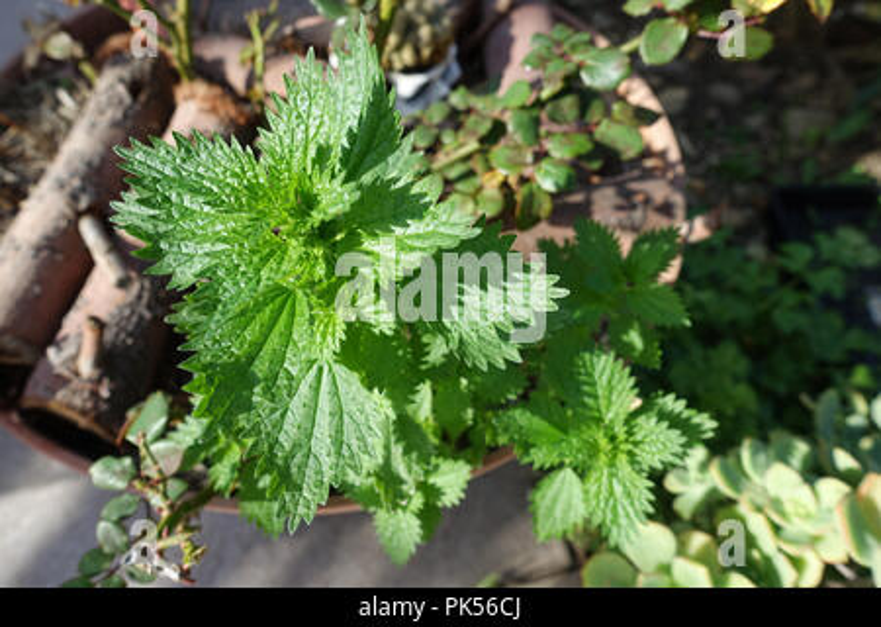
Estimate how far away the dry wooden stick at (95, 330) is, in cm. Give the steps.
Edge pixels: (136, 241), (73, 424)
True span ~ 7.3 cm
Span in pixels = sqrt((136 - 73)**2 + (424 - 241)**2) = 194 px
Focal length ~ 1140 px
Depth = focal length * true span / span in pixels = 1140 * 7.3 / 194 = 42.9 cm
